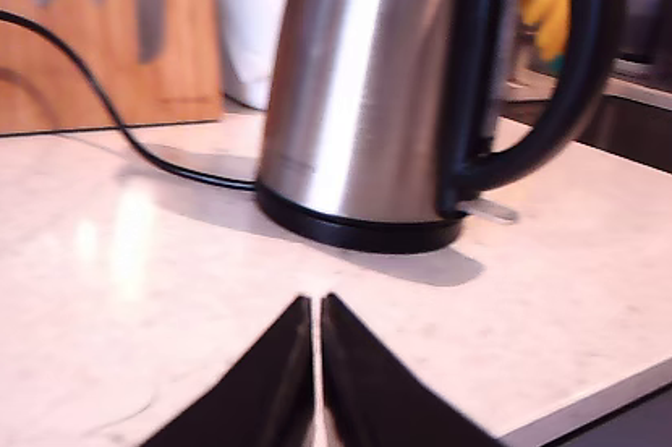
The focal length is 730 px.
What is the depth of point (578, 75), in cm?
39.6
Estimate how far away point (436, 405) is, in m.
0.091
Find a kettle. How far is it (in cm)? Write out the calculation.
Location: (374, 161)
Edges: (285, 13), (600, 92)
Apparent span = sqrt((600 - 285)^2 + (92 - 13)^2) = 325 px
True span ≈ 18.9 cm
Distance = focal length * true span / apparent span = 730 * 18.9 / 325 = 42.5 cm
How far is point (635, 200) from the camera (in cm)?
63.7
